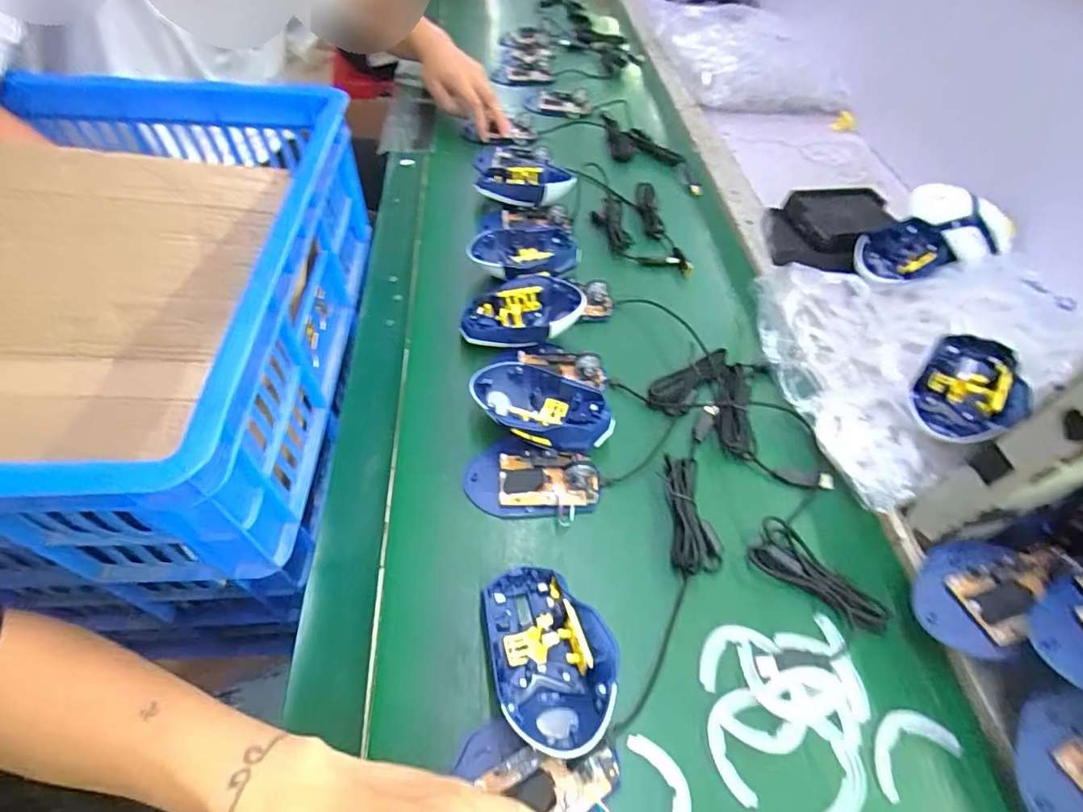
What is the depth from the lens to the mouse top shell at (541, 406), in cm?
45.5
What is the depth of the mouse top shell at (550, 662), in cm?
33.6
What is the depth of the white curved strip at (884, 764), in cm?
33.6
